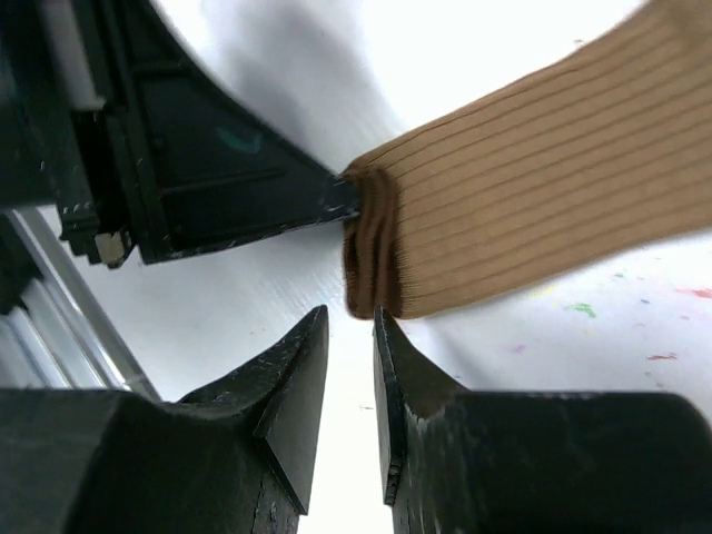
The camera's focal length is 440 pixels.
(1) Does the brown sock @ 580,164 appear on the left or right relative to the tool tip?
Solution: right
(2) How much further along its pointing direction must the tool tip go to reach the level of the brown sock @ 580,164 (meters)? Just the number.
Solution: 0.055
